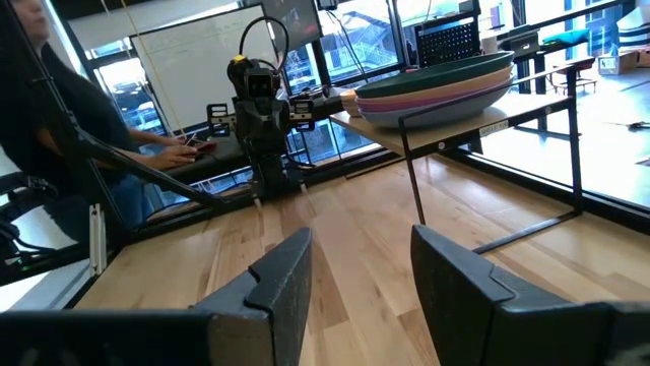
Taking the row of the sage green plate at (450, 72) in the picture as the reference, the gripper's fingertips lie below it.
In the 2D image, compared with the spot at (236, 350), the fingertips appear higher.
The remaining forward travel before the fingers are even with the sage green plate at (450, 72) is 25.5 centimetres.
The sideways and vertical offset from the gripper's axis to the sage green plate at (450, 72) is 11.0 centimetres right and 4.4 centimetres up.
